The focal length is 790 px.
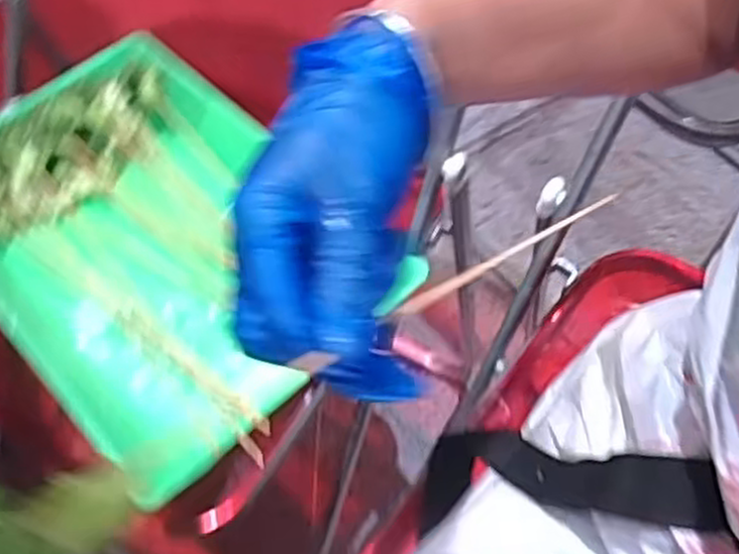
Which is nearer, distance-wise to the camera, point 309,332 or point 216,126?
point 309,332

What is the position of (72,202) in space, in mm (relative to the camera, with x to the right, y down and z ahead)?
(-262, -66, 689)

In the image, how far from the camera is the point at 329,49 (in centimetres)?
27.3

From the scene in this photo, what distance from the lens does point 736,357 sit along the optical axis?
0.260 m

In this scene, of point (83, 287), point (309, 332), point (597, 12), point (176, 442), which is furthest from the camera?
point (83, 287)

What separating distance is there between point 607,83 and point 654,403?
151 mm

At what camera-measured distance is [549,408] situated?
0.495m

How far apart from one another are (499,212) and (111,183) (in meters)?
0.645

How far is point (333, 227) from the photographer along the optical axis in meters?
0.259

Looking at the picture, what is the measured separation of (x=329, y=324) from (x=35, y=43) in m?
0.627

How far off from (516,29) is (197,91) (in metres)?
0.461

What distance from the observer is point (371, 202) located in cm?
25.6

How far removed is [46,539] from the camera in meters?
0.183

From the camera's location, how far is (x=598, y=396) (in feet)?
1.492

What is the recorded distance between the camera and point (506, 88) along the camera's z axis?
0.322m

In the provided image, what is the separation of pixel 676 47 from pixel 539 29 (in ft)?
0.217

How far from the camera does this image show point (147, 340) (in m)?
0.620

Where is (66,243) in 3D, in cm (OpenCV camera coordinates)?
(-25.5, -2.8, 65.5)

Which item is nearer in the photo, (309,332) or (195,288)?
(309,332)

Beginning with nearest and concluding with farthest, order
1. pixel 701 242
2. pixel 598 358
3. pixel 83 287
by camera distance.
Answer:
1. pixel 598 358
2. pixel 83 287
3. pixel 701 242

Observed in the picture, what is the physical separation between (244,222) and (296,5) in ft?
2.616

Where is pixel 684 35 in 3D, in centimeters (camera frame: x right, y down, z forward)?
(12.9, -9.9, 33.6)
